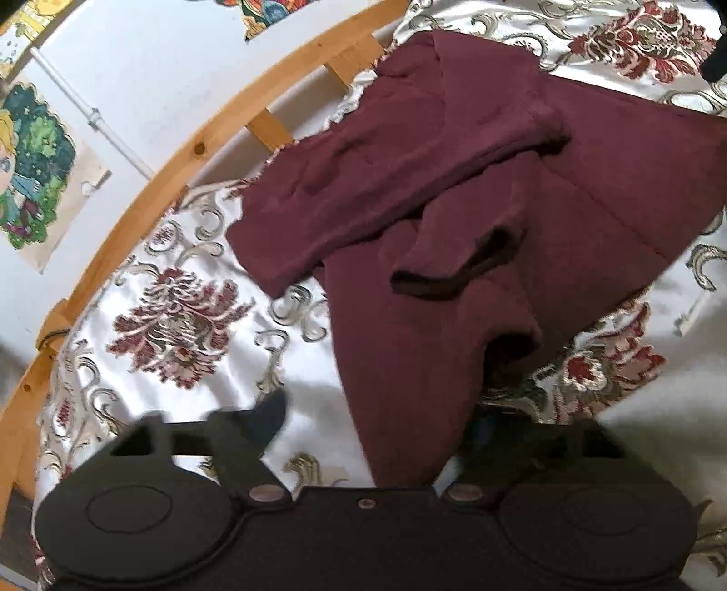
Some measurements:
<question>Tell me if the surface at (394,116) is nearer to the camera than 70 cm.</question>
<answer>Yes.</answer>
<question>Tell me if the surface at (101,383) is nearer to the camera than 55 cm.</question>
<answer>Yes.</answer>
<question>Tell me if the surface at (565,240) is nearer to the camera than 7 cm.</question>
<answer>No.</answer>
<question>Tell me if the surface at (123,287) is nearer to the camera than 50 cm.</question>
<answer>Yes.</answer>
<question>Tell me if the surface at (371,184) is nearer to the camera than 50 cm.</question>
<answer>Yes.</answer>
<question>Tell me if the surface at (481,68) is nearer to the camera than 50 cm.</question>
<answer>Yes.</answer>
